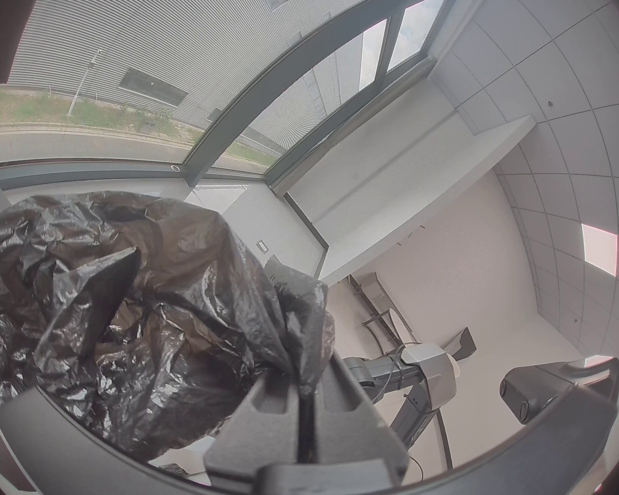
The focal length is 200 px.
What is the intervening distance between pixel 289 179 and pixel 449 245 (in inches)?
97.39

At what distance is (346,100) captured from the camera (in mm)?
2077

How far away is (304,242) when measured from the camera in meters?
2.517

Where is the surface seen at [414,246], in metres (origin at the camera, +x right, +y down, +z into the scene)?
(1.491, 0.007, 2.587)

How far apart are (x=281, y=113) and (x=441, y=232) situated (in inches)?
99.37

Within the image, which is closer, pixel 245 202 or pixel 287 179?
pixel 245 202

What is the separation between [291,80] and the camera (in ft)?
3.031

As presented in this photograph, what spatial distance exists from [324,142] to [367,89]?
0.918 metres

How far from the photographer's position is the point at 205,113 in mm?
919

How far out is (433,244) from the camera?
252.6 cm

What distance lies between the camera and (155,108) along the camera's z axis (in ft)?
2.064

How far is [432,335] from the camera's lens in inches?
114.58

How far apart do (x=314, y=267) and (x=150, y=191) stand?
5.940ft

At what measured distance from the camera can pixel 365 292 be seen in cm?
290.8

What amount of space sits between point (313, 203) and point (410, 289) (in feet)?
6.428

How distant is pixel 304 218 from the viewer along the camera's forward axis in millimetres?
2979

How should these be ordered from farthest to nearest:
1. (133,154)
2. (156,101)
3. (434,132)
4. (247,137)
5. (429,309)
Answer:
(429,309) → (434,132) → (247,137) → (133,154) → (156,101)

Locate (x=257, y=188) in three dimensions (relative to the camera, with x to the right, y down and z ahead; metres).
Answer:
(-0.629, -0.720, 2.259)

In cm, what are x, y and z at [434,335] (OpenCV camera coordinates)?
(215.7, 154.3, 290.6)

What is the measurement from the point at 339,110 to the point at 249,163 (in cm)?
136.9

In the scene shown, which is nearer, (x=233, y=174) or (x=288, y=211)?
(x=233, y=174)

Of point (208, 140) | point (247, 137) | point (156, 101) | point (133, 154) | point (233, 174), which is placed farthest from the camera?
point (233, 174)

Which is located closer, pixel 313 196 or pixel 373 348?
pixel 373 348
